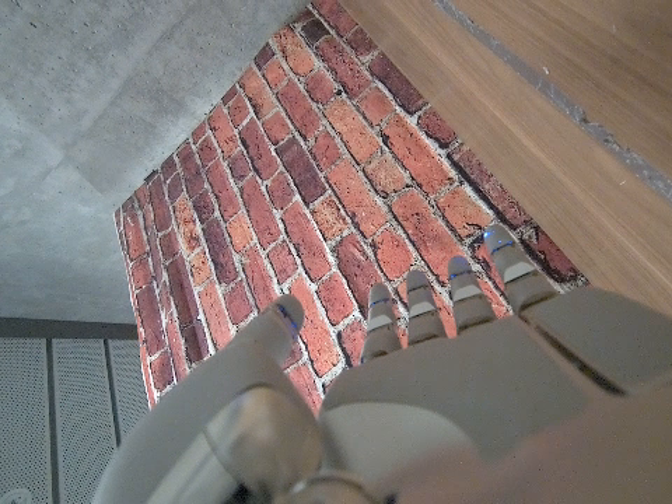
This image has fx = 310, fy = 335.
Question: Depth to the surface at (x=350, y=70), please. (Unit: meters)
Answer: 0.746 meters

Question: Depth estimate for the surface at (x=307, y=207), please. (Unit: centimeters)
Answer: 70.0 centimeters

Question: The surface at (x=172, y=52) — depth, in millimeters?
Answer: 875 millimeters

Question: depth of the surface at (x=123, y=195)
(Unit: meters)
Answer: 1.102 meters

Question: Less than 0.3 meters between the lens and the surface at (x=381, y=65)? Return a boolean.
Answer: false

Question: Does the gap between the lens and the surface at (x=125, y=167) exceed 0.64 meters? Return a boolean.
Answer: true

